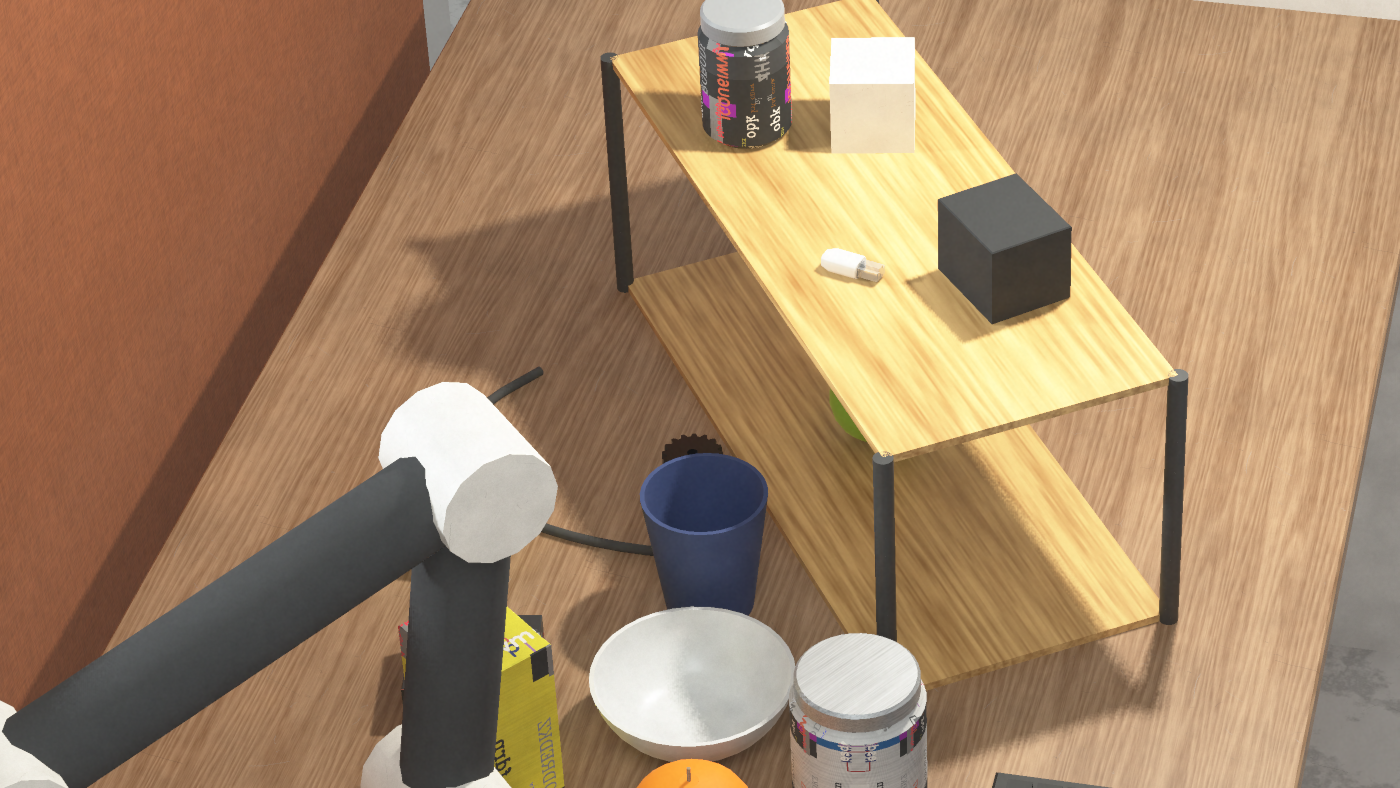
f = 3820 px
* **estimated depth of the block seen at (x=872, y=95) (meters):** 2.60
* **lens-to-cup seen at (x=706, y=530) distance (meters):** 2.58
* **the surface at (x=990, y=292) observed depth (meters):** 2.46
